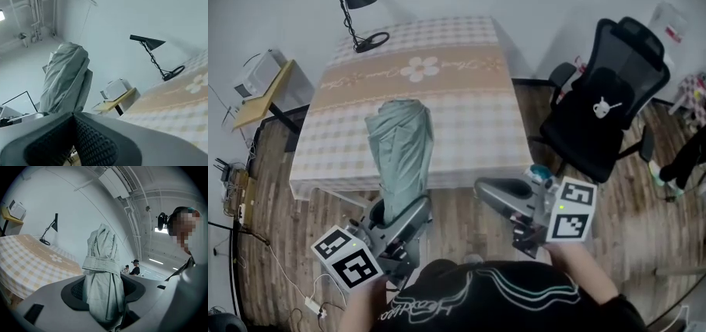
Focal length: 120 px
Estimate depth: the umbrella seen at x=63, y=76. I need it in m. No need to be exact.
=> Its depth is about 0.2 m.
Estimate depth: the spot at x=28, y=70. I need it in m. No need to be exact.
=> Its depth is about 2.5 m.
Estimate depth: the spot at x=153, y=32. I need it in m. No need to be exact.
=> Its depth is about 1.2 m.
Estimate depth: the spot at x=125, y=67. I need it in m. No need to be exact.
=> Its depth is about 1.9 m.
Estimate depth: the spot at x=123, y=90. I need it in m. No need to be exact.
=> Its depth is about 1.9 m.
Estimate depth: the spot at x=124, y=49. I need it in m. No need to be exact.
=> Its depth is about 1.7 m.
What is the depth value of the spot at x=18, y=75 in m? No need to be exact.
=> Depth: 2.4 m.
